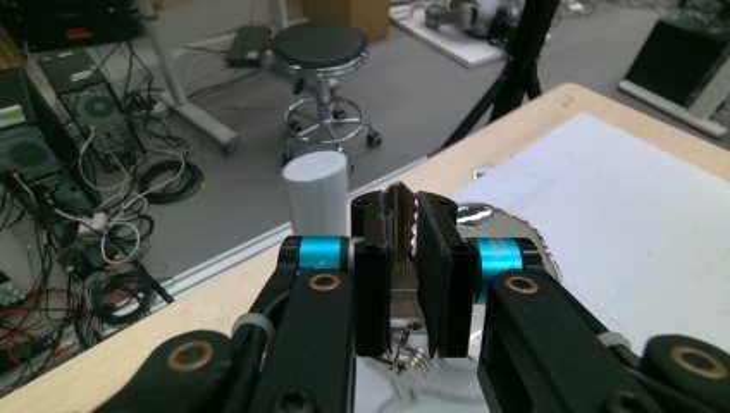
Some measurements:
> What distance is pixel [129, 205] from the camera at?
Depth: 129.8 centimetres.
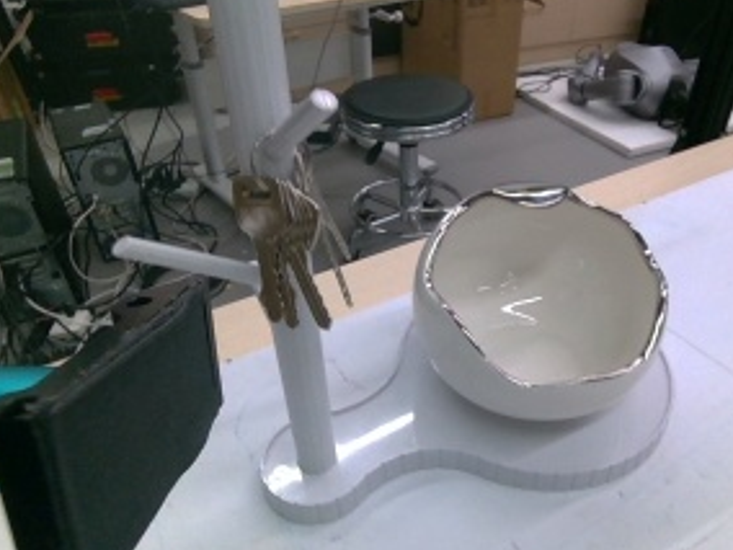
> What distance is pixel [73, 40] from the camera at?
Depth: 236.3 centimetres.
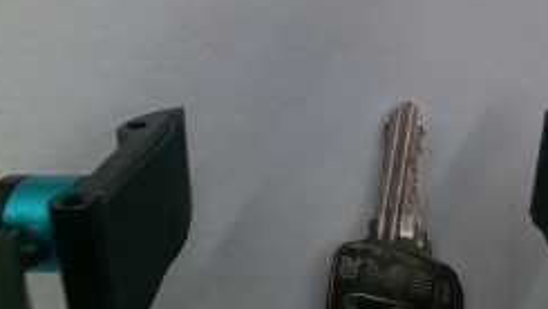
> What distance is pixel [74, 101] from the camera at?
Depth: 12.2 centimetres.
